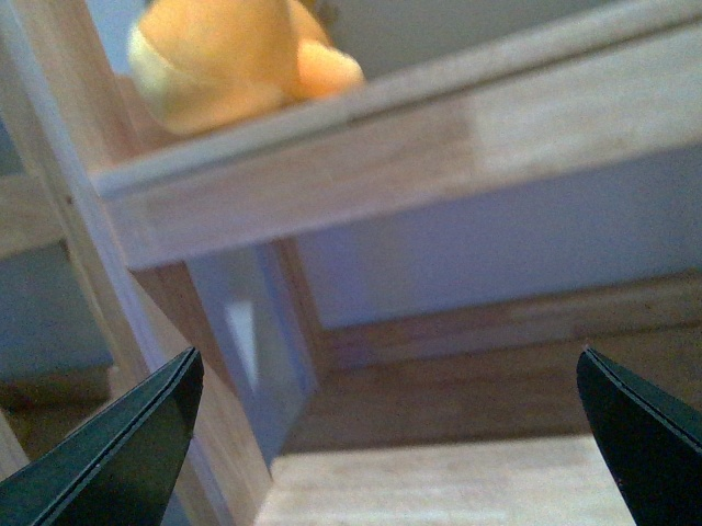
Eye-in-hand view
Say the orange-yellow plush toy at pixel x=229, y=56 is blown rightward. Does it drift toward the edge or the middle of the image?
the middle

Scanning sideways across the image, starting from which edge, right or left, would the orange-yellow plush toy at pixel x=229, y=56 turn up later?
right

